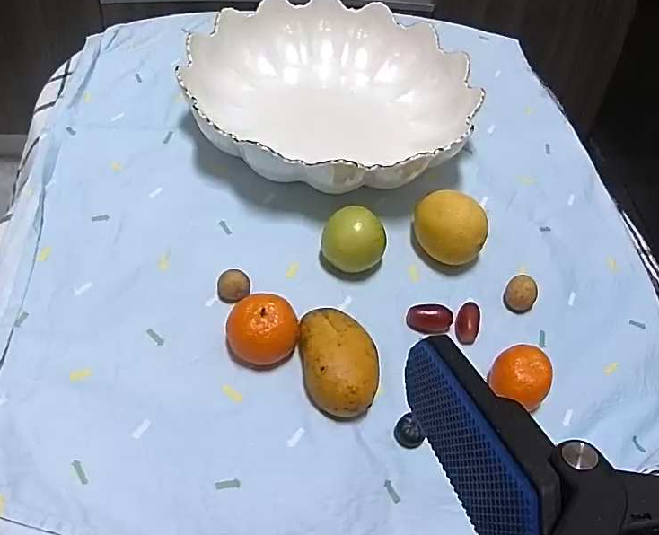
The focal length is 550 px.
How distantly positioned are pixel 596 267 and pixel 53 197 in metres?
0.477

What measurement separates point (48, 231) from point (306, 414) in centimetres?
25.0

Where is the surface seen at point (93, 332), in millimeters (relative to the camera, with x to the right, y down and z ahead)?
(-160, 48, 357)

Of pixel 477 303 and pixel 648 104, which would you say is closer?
pixel 477 303

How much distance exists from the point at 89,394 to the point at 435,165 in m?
0.328

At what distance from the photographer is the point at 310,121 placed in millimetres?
525

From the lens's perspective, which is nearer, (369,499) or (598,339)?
(369,499)

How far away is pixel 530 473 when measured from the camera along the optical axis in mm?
77

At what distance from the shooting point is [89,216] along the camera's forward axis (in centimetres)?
41.9

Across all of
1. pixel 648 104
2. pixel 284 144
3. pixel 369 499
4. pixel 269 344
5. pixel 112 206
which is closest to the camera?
pixel 369 499

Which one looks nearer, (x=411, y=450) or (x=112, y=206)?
(x=411, y=450)

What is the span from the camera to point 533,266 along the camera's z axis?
0.449m

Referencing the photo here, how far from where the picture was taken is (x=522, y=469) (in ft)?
0.260

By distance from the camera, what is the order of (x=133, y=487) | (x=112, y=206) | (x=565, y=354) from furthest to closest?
1. (x=112, y=206)
2. (x=565, y=354)
3. (x=133, y=487)

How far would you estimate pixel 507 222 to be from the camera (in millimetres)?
477

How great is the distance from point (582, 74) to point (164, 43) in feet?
2.754

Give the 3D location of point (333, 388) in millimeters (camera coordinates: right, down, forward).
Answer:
(5, 73, 333)

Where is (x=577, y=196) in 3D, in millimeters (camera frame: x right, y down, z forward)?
(247, -59, 502)

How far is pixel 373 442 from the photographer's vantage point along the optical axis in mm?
343

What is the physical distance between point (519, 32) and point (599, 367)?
0.747 m

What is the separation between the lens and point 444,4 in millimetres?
878

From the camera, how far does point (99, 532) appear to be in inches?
10.73

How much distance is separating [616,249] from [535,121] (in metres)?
0.176
